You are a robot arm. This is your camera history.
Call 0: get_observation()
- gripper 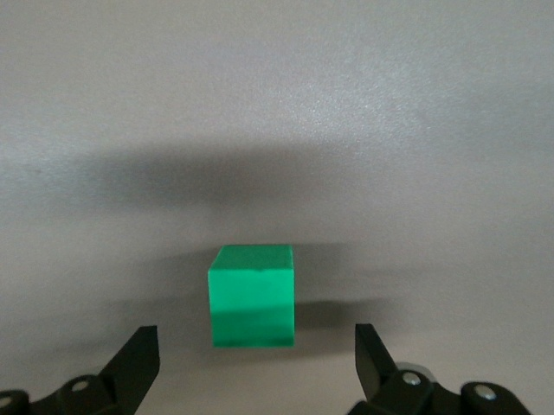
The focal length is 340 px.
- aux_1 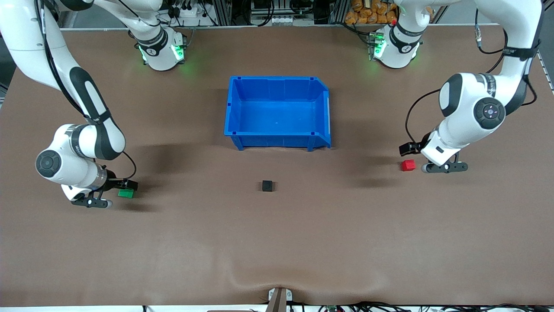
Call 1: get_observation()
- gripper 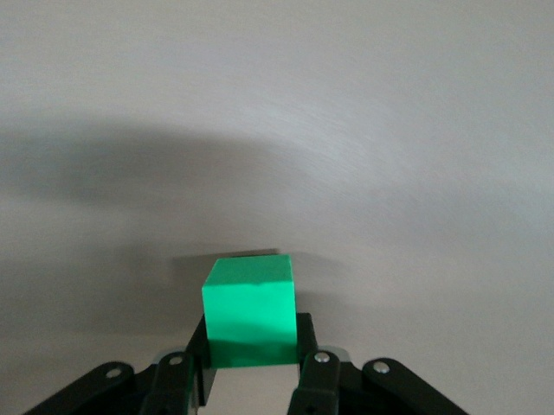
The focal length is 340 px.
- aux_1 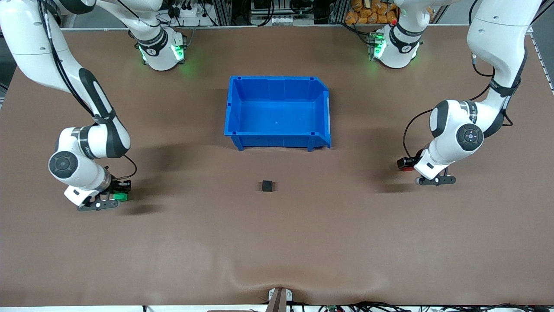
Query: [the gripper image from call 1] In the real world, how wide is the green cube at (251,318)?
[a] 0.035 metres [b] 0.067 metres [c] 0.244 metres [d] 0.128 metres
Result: a
